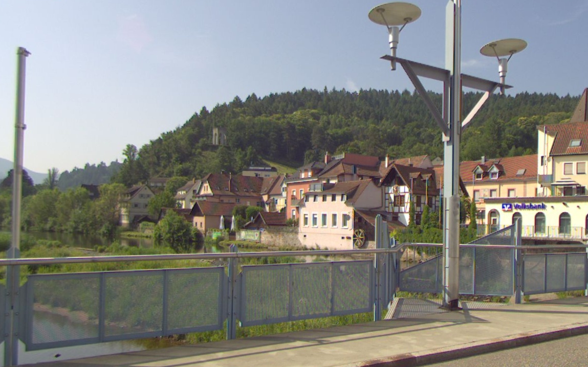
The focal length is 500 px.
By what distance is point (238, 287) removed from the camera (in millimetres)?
6123

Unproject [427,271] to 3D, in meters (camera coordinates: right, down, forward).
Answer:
(2.48, 1.56, 9.11)

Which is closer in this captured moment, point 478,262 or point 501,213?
point 478,262

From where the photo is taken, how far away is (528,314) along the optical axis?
7.11 meters

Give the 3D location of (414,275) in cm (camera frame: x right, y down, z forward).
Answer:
(227, 165, 919)

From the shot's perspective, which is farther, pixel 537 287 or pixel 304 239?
pixel 304 239

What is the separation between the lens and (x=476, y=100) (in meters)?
8.53

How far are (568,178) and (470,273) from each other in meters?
55.1

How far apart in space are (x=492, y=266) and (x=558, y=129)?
205 feet

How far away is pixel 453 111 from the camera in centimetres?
814

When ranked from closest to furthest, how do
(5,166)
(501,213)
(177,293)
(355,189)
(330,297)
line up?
(5,166) → (177,293) → (330,297) → (501,213) → (355,189)

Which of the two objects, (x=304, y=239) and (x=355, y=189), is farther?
(x=304, y=239)

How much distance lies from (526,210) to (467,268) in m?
45.9

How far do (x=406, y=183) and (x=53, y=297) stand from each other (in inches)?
2665

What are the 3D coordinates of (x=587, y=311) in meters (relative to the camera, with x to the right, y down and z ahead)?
(4.53, 1.88, 7.39)

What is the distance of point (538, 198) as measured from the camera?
1926 inches

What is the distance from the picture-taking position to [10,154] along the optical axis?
16.9ft

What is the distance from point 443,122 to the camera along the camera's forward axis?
8.11m

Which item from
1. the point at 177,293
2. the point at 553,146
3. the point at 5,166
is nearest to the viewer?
the point at 5,166

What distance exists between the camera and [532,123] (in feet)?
218

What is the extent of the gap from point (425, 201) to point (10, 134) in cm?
5956

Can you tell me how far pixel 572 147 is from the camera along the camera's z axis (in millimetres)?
58378

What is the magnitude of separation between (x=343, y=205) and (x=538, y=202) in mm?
29143
